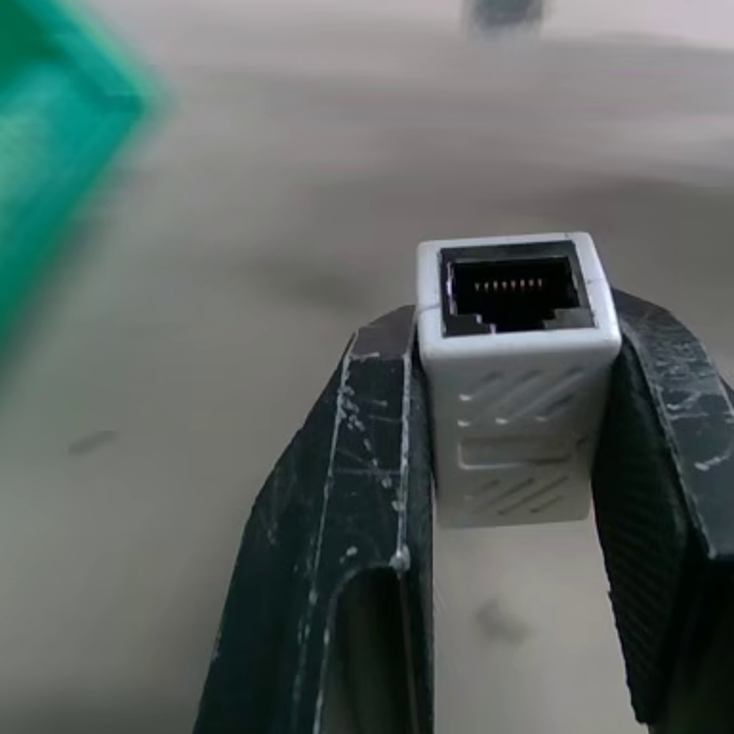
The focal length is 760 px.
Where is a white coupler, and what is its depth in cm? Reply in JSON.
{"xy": [513, 363], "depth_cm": 7.9}
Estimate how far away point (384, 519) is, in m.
0.061
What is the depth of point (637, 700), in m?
0.069
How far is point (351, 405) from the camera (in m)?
0.072
